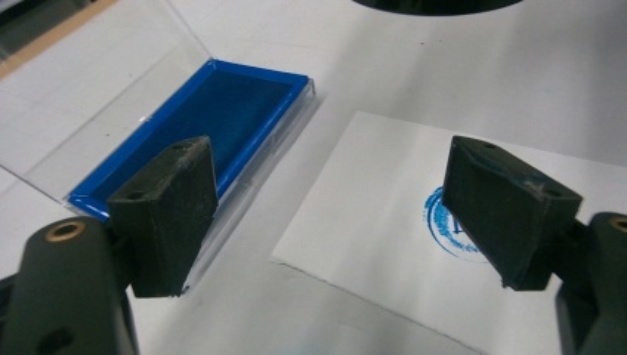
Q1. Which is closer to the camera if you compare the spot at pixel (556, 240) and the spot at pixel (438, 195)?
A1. the spot at pixel (556, 240)

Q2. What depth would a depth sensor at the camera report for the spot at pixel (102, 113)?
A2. about 24.9 cm

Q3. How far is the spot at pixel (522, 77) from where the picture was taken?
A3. about 19.6 cm

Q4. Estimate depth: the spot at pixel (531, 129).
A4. about 17.2 cm

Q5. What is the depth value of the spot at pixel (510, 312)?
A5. about 12.3 cm

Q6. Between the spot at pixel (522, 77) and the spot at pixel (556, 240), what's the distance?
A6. about 16.7 cm

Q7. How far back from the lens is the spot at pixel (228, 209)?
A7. about 17.0 cm

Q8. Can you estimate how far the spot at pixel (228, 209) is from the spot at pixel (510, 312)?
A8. about 13.5 cm

